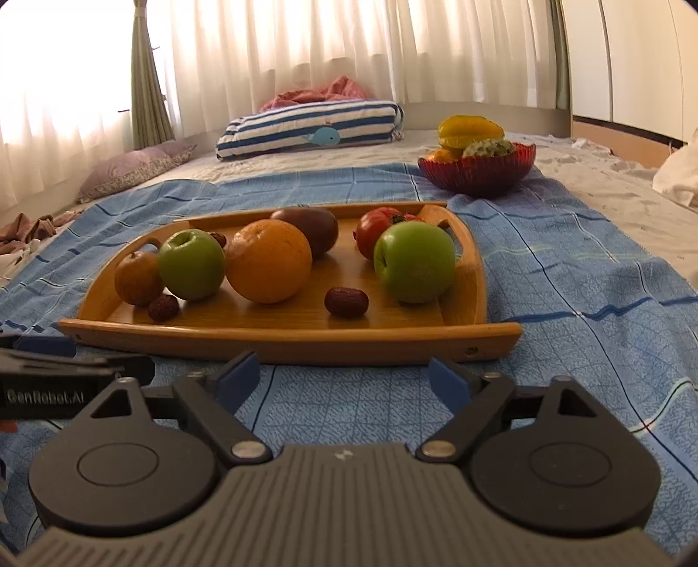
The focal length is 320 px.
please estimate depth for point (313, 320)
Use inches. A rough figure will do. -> 9 in
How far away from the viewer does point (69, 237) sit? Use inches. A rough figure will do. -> 20 in
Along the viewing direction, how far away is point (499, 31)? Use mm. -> 1172 mm
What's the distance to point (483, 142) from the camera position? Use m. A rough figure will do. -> 0.46 m
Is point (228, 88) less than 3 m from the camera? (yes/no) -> yes
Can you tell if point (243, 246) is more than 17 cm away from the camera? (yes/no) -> yes
